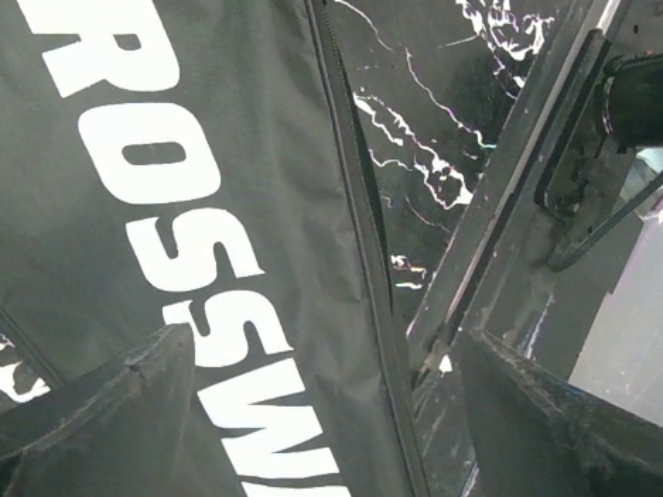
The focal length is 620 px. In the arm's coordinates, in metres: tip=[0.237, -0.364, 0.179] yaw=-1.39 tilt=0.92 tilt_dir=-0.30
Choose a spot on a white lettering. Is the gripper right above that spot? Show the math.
White lettering: at (122, 126)
Where the gripper would land: (157, 279)
Offset right in the picture ≈ -0.015 m
Offset up in the picture ≈ 0.067 m
Picture right, in the arm's axes = (cos(yaw), sin(yaw)) = (cos(-1.39), sin(-1.39)) = (0.180, -0.984)
Picture up, in the arm's axes = (-sin(yaw), cos(yaw)) = (0.984, 0.180)
Move = offset right × picture right + offset up × picture up = -0.015 × (0.180, -0.984) + 0.067 × (0.984, 0.180) = (0.063, 0.027) m
Goal = tip + move = (0.237, -0.364) + (0.063, 0.027) = (0.300, -0.337) m
Distance to move = √(0.063² + 0.027²) = 0.069 m
Lined up (within 0.02 m)? 0.069 ≥ 0.02, so no
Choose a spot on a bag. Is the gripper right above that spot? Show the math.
Bag: at (72, 76)
Where the gripper would land: (157, 279)
Offset right in the picture ≈ -0.034 m
Offset up in the picture ≈ 0.086 m
Picture right, in the arm's axes = (cos(yaw), sin(yaw)) = (cos(-1.39), sin(-1.39)) = (0.180, -0.984)
Picture up, in the arm's axes = (-sin(yaw), cos(yaw)) = (0.984, 0.180)
Move = offset right × picture right + offset up × picture up = -0.034 × (0.180, -0.984) + 0.086 × (0.984, 0.180) = (0.079, 0.049) m
Goal = tip + move = (0.237, -0.364) + (0.079, 0.049) = (0.316, -0.315) m
Distance to move = √(0.079² + 0.049²) = 0.093 m
Lined up (within 0.02 m)? 0.093 ≥ 0.02, so no
